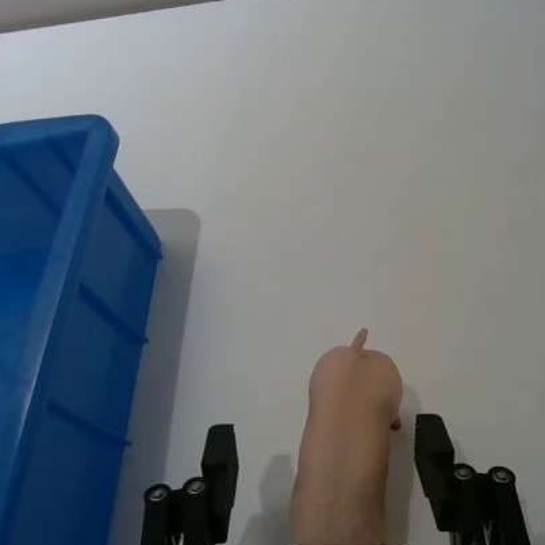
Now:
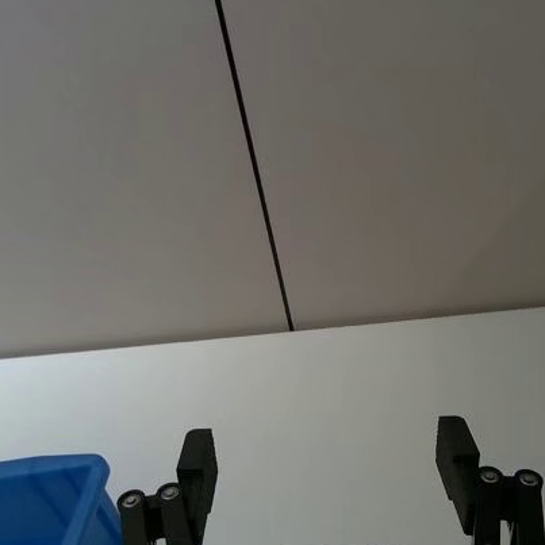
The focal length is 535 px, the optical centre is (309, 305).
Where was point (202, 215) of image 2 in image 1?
out of view
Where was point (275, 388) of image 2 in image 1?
[349, 58]
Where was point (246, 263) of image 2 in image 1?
out of view
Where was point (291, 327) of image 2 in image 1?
out of view
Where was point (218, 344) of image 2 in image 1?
[260, 5]
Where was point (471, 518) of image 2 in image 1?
on the gripper
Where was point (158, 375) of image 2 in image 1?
[180, 49]
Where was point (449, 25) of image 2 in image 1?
out of view
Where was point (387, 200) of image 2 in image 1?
out of view
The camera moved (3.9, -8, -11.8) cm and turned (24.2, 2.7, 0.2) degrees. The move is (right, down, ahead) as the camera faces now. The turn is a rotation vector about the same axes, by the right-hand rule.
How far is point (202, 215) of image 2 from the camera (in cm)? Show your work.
Same point in image 1: out of view, so can't triangulate
Depth by eye ≈ 48.7 cm
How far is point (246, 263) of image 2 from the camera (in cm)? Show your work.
Same point in image 1: out of view, so can't triangulate
Depth by eye ≈ 51.6 cm
